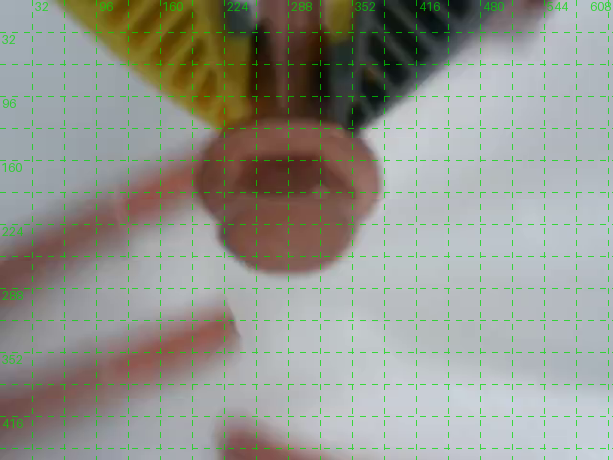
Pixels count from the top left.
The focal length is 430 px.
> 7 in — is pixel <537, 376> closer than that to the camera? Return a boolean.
false
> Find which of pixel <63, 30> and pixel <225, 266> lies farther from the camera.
pixel <225, 266>
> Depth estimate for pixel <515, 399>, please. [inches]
10.1 in
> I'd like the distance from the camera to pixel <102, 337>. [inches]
9.4 in
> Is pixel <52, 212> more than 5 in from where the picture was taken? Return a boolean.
true
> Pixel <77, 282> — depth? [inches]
8.9 in
